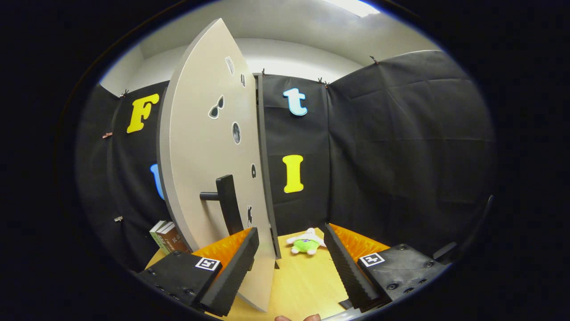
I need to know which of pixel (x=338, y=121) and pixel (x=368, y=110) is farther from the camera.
Pixel (x=338, y=121).
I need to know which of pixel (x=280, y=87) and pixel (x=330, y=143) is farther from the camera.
Pixel (x=330, y=143).
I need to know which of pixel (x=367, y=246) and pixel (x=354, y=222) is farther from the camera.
Pixel (x=354, y=222).
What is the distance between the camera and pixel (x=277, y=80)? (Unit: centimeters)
About 102.8 centimetres.
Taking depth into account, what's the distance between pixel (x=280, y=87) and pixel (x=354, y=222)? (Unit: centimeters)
About 143.1 centimetres.
